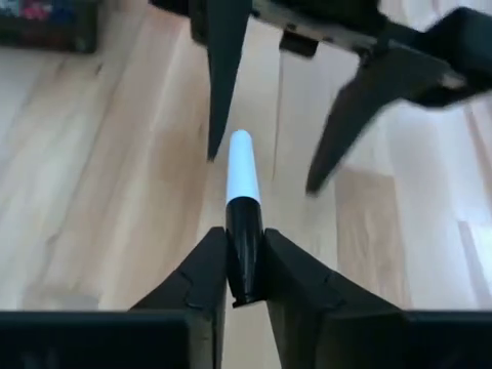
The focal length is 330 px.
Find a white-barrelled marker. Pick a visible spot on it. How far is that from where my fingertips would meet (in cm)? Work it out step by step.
Where the fingertips would meet: pixel (246, 246), depth ≈ 11.0 cm
White-barrelled marker: pixel (242, 179), depth ≈ 11.9 cm
Ahead = object depth - fingertip depth = 11.9 - 11.0 = 0.9 cm
Right of the fingertips ≈ 0.0 cm
Down from the fingertips ≈ -2.2 cm
Total distance = sqrt(ahead^2 + right^2 + down^2) = sqrt(0.9^2 + 0.0^2 + (-2.2)^2) = 2.4 cm
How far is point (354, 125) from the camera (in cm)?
15.8
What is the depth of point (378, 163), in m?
0.24
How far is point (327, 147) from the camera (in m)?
0.16
